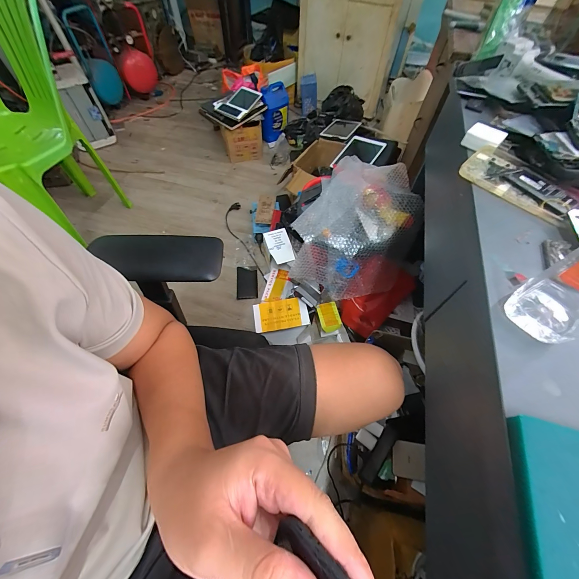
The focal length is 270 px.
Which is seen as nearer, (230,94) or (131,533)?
(131,533)

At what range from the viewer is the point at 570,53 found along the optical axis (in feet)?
1.93

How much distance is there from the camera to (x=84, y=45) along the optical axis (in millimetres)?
1656

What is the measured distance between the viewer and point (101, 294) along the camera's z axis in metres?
0.26

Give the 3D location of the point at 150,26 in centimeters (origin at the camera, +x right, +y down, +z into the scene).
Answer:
(-98.1, -186.2, 187.8)

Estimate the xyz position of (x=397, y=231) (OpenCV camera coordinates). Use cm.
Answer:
(32.6, -17.4, 79.9)

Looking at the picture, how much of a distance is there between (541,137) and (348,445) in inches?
27.18

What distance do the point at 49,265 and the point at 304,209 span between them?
0.76 metres

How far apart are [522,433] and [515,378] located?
5.5 cm

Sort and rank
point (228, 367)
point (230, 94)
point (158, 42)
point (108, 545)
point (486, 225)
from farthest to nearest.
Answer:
point (158, 42) > point (230, 94) > point (228, 367) > point (486, 225) > point (108, 545)

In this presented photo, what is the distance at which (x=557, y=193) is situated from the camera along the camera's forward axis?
36.5 cm

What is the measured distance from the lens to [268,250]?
105.3cm

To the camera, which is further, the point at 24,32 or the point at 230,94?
the point at 230,94

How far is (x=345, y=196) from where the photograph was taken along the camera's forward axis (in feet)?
2.73

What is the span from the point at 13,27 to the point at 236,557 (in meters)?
1.62

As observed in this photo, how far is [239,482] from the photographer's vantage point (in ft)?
0.54

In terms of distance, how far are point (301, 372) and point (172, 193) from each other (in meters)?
1.40

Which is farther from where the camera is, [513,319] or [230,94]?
[230,94]

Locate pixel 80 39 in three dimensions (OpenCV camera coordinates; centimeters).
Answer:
(-127.3, -152.2, 161.9)

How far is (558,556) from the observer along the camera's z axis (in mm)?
170

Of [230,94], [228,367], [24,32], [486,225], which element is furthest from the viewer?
[230,94]

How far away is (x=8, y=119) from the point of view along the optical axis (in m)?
1.02

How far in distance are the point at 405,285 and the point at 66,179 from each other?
176.6 cm
